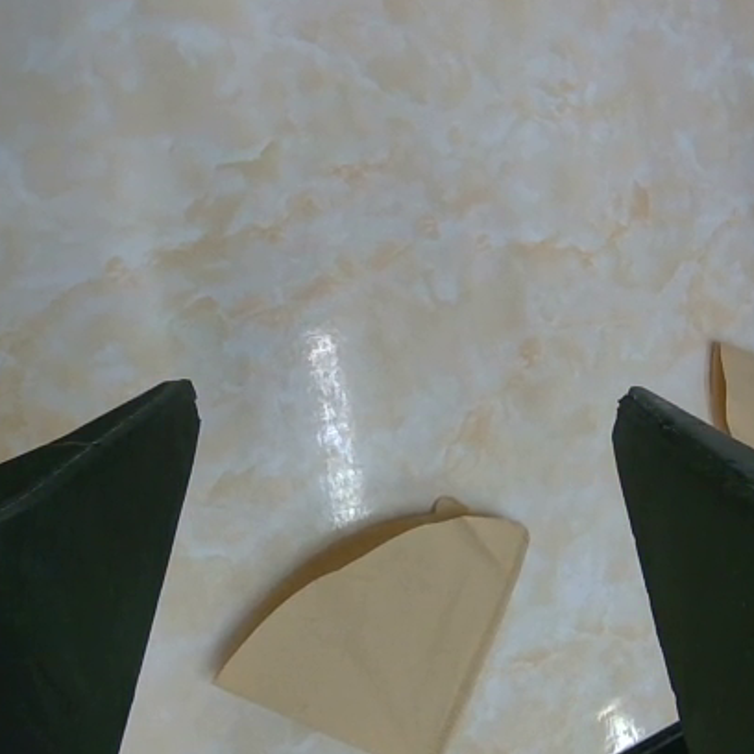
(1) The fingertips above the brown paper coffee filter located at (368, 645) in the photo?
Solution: Yes.
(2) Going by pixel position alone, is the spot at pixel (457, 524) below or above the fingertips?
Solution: In the picture, the spot at pixel (457, 524) is below the fingertips.
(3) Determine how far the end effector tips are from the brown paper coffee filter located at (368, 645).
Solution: About 18.5 centimetres from the brown paper coffee filter located at (368, 645).
